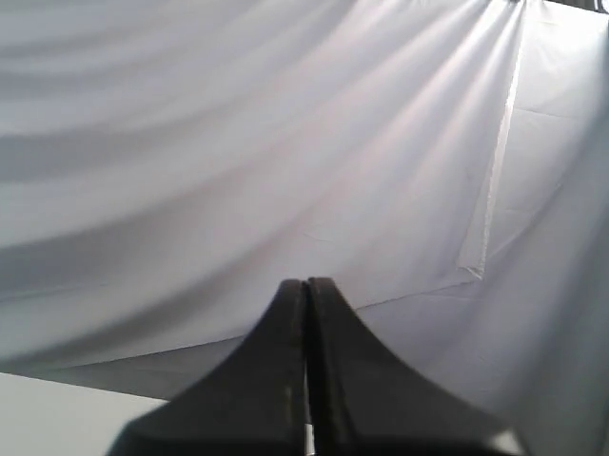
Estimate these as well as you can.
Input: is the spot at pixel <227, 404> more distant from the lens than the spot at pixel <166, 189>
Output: Nope.
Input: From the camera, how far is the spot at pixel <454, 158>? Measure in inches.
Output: About 47.7in.
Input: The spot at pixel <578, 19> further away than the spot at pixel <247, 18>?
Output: Yep.
